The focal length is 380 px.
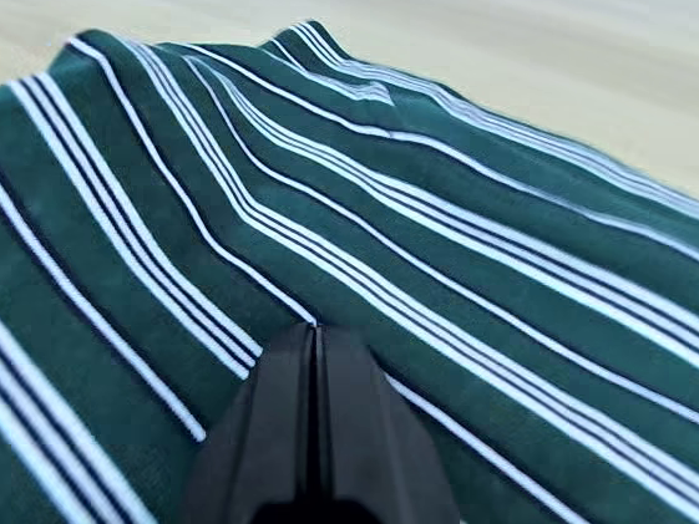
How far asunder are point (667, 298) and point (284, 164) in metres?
0.127

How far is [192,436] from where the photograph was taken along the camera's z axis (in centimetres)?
8.9

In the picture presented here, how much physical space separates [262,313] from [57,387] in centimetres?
5.3

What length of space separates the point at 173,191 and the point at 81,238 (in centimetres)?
3.0

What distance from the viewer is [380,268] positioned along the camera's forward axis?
0.116m

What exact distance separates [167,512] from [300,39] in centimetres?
20.6

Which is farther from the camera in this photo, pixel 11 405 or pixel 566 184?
pixel 566 184

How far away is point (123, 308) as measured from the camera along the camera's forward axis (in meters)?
0.100

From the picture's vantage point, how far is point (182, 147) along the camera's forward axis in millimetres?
129

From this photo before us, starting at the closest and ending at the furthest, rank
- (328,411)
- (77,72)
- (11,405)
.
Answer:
(328,411)
(11,405)
(77,72)

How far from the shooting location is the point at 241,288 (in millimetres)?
110

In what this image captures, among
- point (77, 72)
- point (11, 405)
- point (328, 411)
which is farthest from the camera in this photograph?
point (77, 72)

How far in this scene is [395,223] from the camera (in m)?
0.127

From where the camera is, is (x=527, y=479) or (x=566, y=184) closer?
(x=527, y=479)

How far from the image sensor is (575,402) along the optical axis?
0.100 meters

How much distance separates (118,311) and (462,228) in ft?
0.346

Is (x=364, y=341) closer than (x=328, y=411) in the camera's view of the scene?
No

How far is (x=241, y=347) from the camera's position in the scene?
0.100 metres

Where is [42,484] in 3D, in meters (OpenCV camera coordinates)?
(-0.069, 0.050, 0.078)

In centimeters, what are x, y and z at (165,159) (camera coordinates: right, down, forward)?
(-6.1, -3.4, 12.4)

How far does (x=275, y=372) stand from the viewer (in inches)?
2.84

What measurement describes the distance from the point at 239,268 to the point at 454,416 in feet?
0.240

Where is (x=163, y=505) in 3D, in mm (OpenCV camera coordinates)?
(-42, 55, 80)
